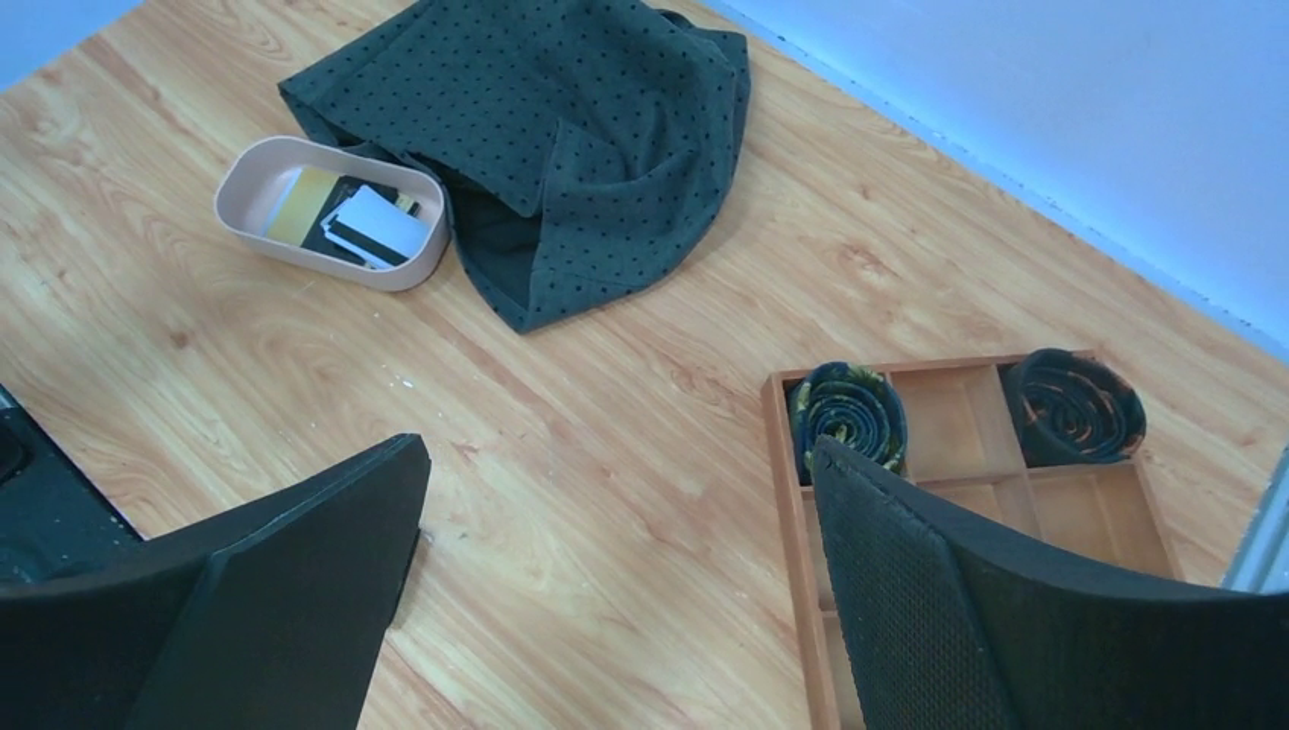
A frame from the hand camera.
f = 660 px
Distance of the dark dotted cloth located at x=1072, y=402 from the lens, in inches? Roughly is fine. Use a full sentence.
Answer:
The depth of the dark dotted cloth located at x=1072, y=402 is 19in.
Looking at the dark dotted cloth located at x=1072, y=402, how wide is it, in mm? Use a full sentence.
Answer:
The dark dotted cloth located at x=1072, y=402 measures 90mm across.
